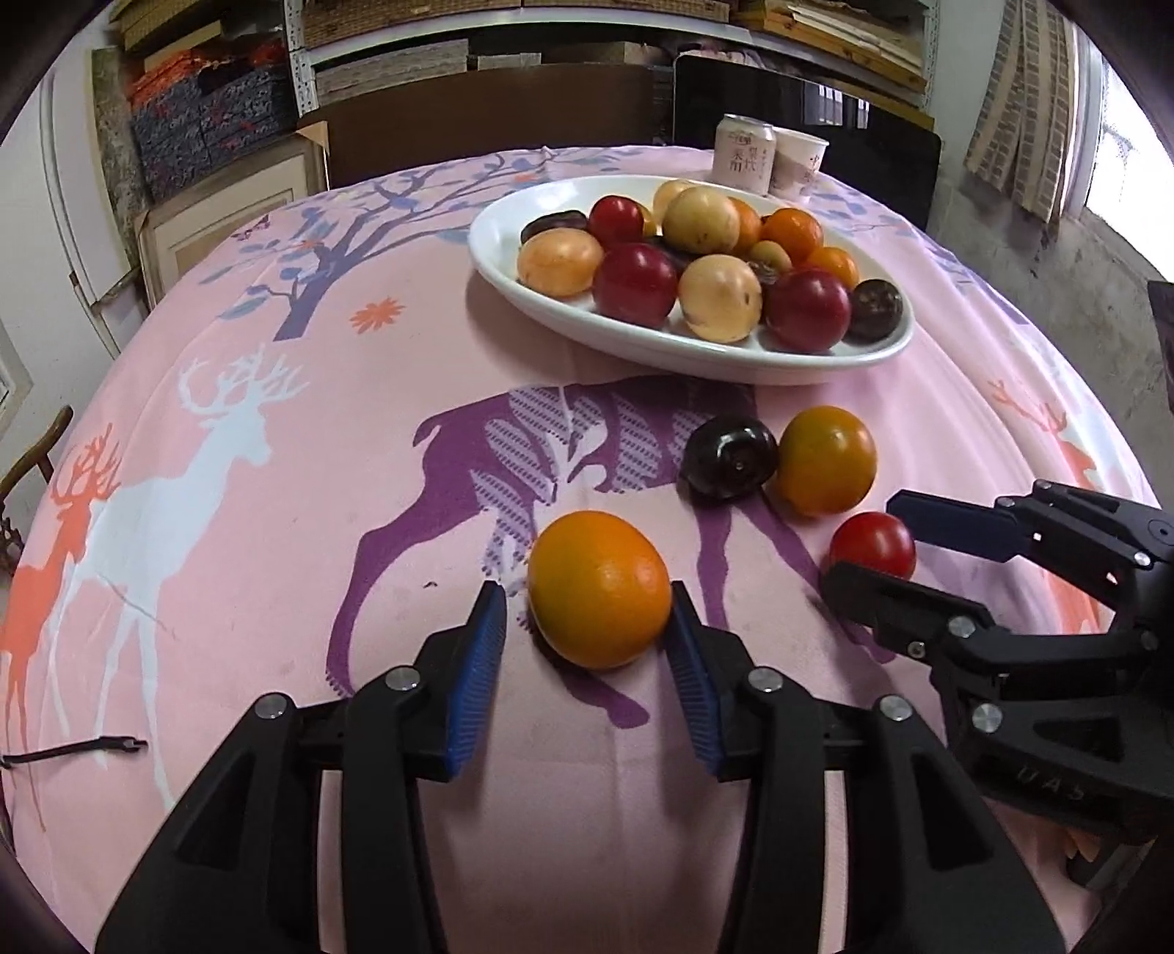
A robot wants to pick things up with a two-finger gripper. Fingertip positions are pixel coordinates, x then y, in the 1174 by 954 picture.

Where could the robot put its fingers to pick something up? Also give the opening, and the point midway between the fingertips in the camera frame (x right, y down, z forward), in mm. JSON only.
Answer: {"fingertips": [[774, 421], [778, 536]], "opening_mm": 52, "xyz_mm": [69, -4, 148]}

